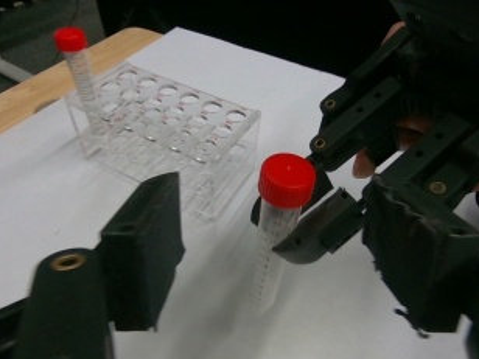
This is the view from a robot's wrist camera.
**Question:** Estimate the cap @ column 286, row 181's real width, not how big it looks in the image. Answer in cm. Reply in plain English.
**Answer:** Something like 2.0 cm.

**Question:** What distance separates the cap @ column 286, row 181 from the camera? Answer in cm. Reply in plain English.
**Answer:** Approximately 12.4 cm.

